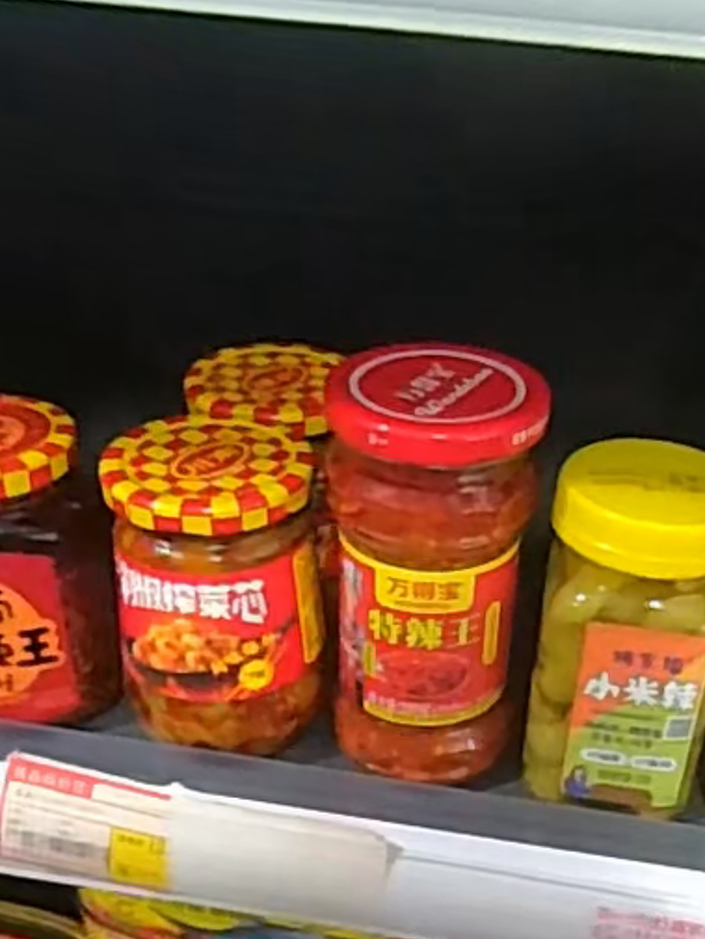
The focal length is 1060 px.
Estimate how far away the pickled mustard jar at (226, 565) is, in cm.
35.5
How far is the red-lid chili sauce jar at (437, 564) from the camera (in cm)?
34.2
